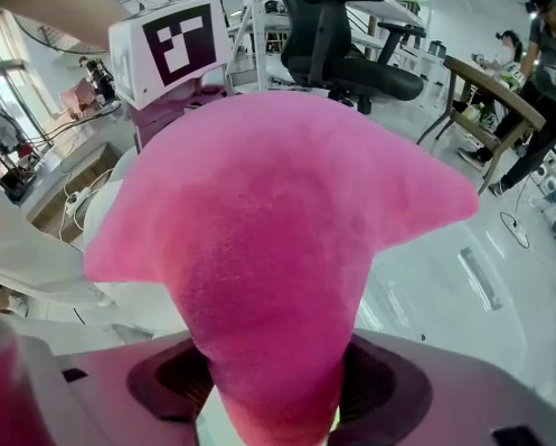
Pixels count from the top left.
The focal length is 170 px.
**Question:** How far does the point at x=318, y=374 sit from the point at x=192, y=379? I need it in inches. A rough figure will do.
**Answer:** around 2 inches

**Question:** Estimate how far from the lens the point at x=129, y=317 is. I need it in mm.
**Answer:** around 304 millimeters

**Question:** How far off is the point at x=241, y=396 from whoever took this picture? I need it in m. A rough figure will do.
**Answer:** around 0.05 meters

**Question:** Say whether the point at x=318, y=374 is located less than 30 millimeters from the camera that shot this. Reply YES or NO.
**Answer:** NO

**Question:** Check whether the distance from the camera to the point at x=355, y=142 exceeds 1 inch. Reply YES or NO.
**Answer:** YES

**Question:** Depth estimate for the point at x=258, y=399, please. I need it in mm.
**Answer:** around 52 millimeters

